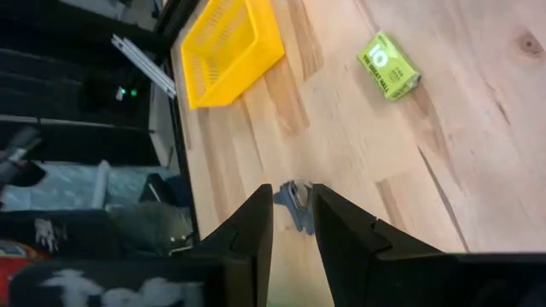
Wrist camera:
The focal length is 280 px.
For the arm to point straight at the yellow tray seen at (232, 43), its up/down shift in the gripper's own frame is 6.2cm up.
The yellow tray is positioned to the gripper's left.
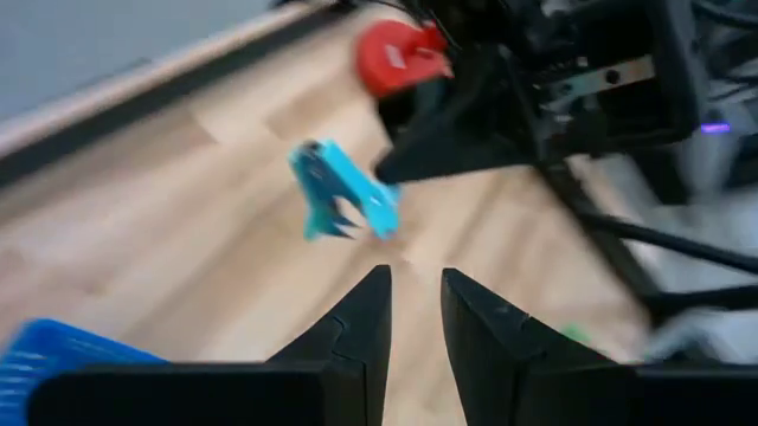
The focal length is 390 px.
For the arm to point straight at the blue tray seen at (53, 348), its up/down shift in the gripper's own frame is 10.1cm down.
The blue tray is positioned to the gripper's left.
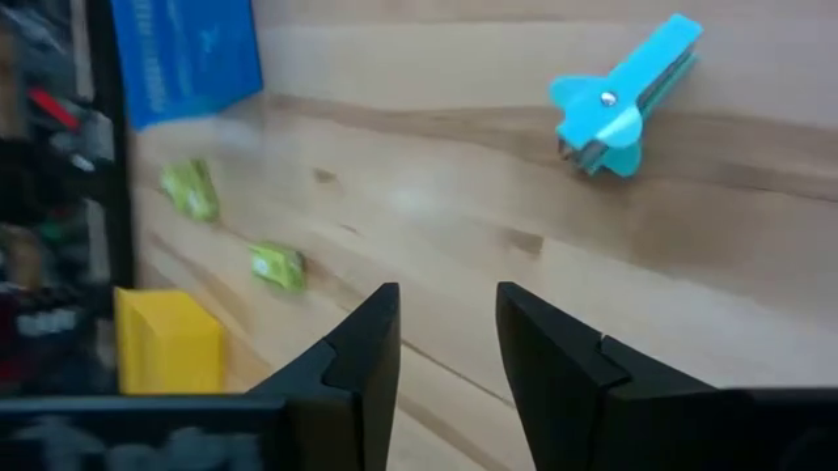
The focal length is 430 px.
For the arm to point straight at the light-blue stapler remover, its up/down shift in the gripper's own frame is 4.7cm up.
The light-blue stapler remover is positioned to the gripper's right.
